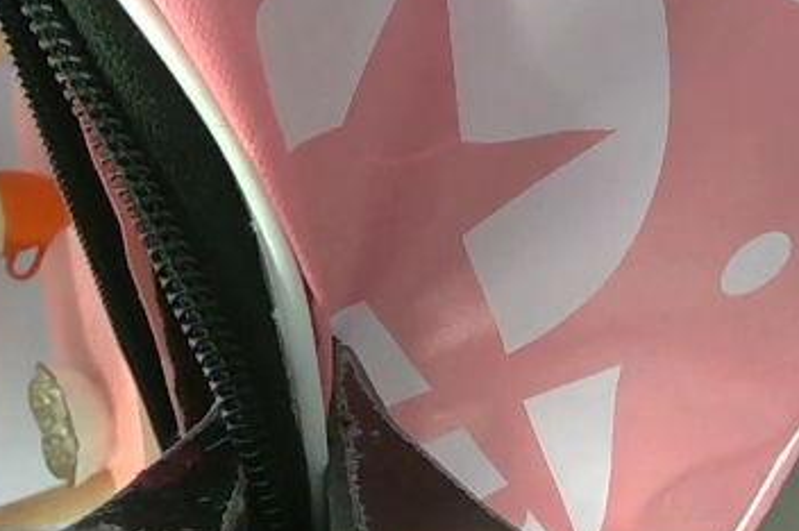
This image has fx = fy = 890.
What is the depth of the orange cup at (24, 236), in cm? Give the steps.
Real size ≈ 8.3 cm
Edge pixels: (24, 173), (24, 277)
Size in pixels = 277 - 173 = 104 px
Depth = focal length * real size / size in pixels = 890 * 8.3 / 104 = 71.0 cm
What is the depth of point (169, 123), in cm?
10.1
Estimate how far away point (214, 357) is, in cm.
10.2
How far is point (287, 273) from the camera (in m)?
0.107
